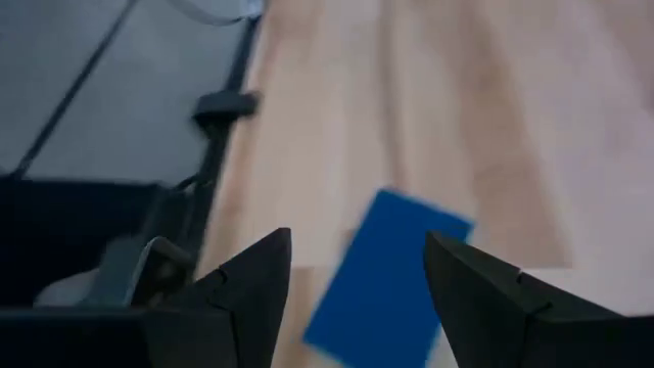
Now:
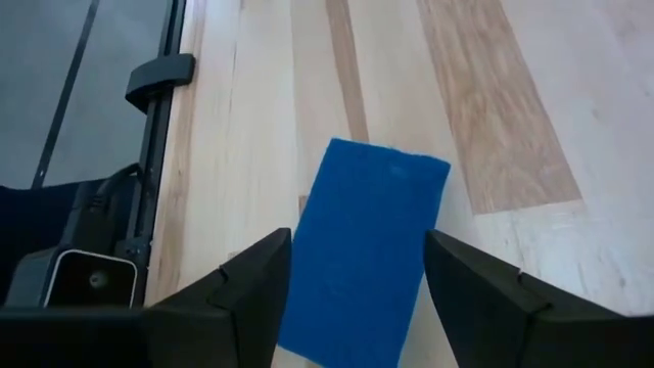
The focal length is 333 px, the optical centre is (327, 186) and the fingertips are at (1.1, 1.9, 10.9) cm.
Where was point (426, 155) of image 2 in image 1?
[455, 216]
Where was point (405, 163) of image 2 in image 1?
[434, 218]
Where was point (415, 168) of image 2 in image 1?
[442, 223]
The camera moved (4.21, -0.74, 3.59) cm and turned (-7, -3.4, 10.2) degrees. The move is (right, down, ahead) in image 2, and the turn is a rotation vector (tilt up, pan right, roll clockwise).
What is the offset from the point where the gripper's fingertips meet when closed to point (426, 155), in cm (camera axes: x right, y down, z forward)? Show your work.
Same point in image 1: (455, 216)
Lens distortion: small
Corrected for the turn = (455, 216) rotated by (7, 3.4, -10.2) degrees = (478, 150)
Shift in x = 478 - 426 = 52 px
Pixels from centre = 478 - 327 = 151 px
Depth = (focal length × move right - pixels from centre × move ahead) / shift = (333 × 4.21 - 151 × 3.59) / 52 = (1401.93 - 542.09) / 52 = 859.84 / 52 = 16.5 cm
Right of the camera = (x - centre x) × depth / focal length = (426 - 327) × 16.5 / 333 = 4.9 cm
Down from the camera = (y - centre y) × depth / focal length = (155 - 186) × 16.5 / 333 = -1.5 cm
From the fingertips = (right, down, depth) - fingertips = (4.9, -1.5, 16.5) - (1.1, 1.9, 10.9) = (3.8, -3.4, 5.6) cm
Between the fingers? no
